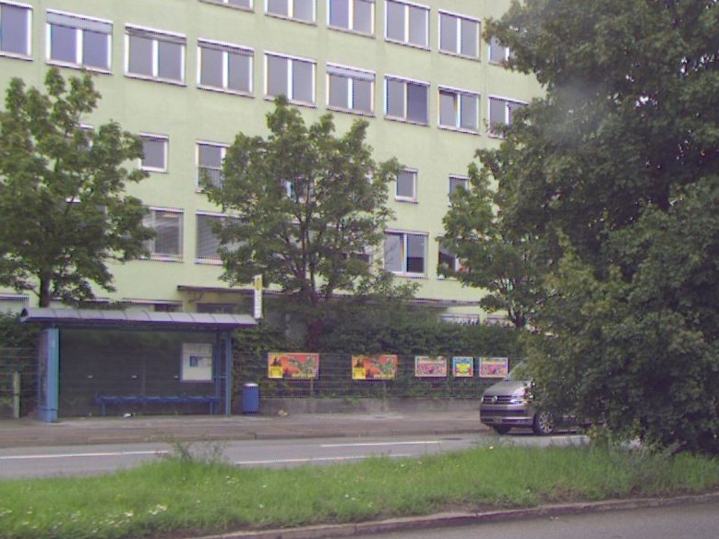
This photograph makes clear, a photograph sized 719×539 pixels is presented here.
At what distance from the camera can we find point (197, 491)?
7338 mm

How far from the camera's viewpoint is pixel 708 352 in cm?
981

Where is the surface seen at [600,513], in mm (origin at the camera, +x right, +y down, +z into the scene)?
(2244, 2183, 8269)

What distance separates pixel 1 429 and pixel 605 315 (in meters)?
13.0

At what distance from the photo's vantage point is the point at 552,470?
884cm

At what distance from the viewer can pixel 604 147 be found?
10.4 m

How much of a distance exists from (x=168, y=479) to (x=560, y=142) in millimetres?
5667

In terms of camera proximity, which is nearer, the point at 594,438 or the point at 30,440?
the point at 594,438

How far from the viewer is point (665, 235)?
9.66 m

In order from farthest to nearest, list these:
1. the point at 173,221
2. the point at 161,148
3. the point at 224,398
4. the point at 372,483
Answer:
the point at 173,221 > the point at 161,148 > the point at 224,398 > the point at 372,483

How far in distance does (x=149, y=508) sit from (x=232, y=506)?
662 mm

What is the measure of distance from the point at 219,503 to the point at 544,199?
641 cm

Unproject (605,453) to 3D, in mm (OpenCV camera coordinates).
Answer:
(2582, 1856, 9376)

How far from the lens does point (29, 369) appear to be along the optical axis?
76.0 ft

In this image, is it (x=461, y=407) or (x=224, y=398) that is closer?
(x=224, y=398)

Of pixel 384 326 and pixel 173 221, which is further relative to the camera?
pixel 173 221

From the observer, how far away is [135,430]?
1919 cm

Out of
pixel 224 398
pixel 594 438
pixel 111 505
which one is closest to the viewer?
pixel 111 505

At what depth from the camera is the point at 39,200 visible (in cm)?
2172

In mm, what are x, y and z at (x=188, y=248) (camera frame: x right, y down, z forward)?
(-6603, -733, 35409)

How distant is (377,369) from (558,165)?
1802 centimetres

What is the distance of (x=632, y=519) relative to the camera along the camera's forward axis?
7.99 m

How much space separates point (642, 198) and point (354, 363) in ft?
56.6
